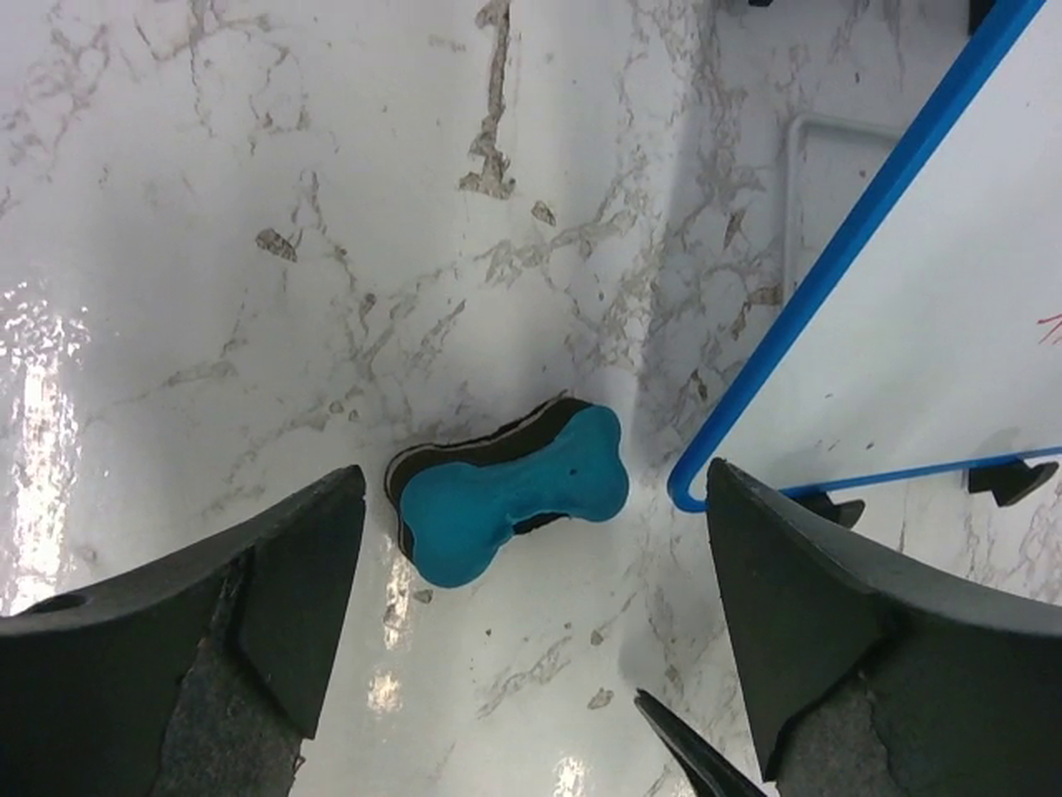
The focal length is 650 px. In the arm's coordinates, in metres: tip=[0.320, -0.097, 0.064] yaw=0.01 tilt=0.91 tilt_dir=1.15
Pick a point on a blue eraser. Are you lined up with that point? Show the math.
Blue eraser: pixel (551, 465)
Spot straight below the gripper: (468, 456)
Gap right in the picture ≈ 0.025 m
Gap up in the picture ≈ -0.004 m
Picture right, in the arm's axes = (cos(yaw), sin(yaw)) = (cos(0.01), sin(0.01)) = (1.000, 0.010)
Picture up, in the arm's axes = (-sin(yaw), cos(yaw)) = (-0.010, 1.000)
Move = gap right × picture right + gap up × picture up = 0.025 × (1.000, 0.010) + (-0.004) × (-0.010, 1.000) = (0.025, -0.004) m
New position = tip + move = (0.320, -0.097) + (0.025, -0.004) = (0.345, -0.101) m
Length of the move = √(0.025² + (-0.004)²) = 0.025 m
Lined up (within 0.02 m)? 0.025 ≥ 0.02, so no
